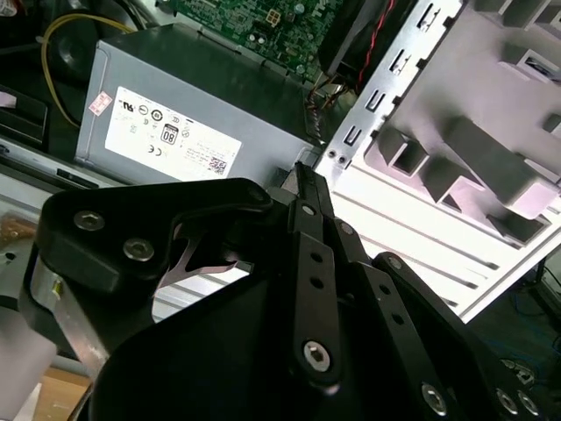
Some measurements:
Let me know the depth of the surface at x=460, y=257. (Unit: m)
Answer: 0.453 m
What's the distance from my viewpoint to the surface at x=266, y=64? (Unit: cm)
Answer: 33.1 cm
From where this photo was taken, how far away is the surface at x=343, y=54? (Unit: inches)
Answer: 7.2 in
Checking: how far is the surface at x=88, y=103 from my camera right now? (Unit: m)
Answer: 0.204 m
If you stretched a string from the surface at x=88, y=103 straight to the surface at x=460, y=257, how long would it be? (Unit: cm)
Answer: 44.9 cm
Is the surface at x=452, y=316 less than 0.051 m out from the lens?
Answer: nope
